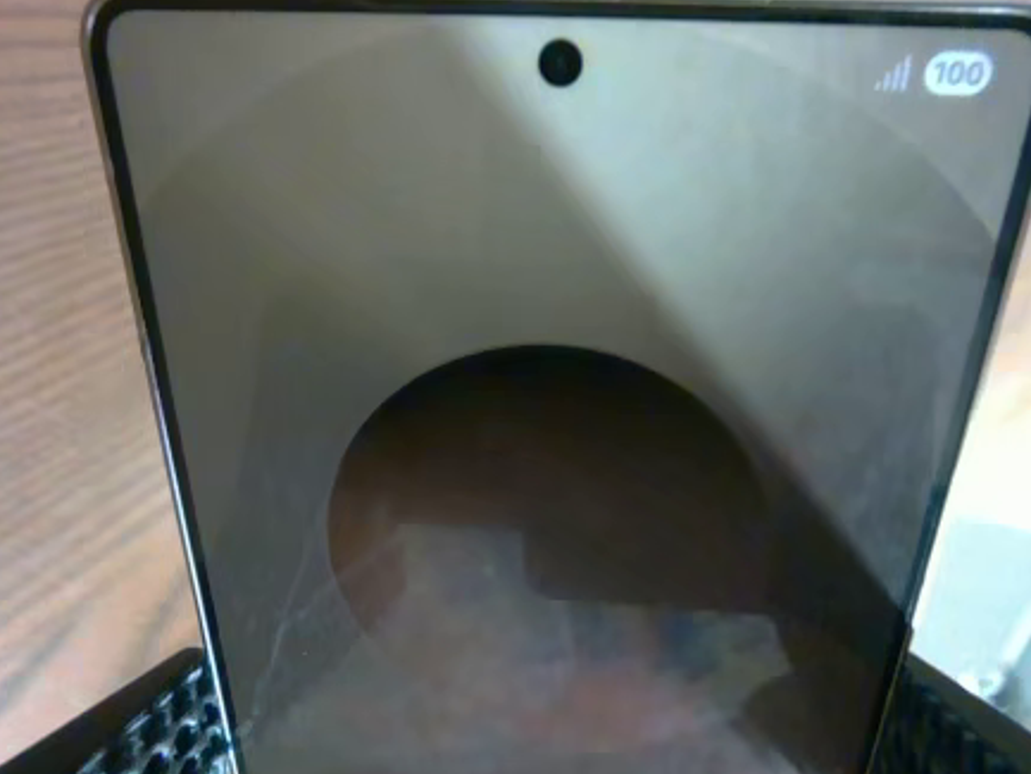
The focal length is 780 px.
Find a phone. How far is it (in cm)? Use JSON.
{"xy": [570, 248], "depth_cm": 6.7}
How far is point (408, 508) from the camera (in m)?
0.08
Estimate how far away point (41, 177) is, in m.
0.18
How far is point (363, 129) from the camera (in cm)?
6.4
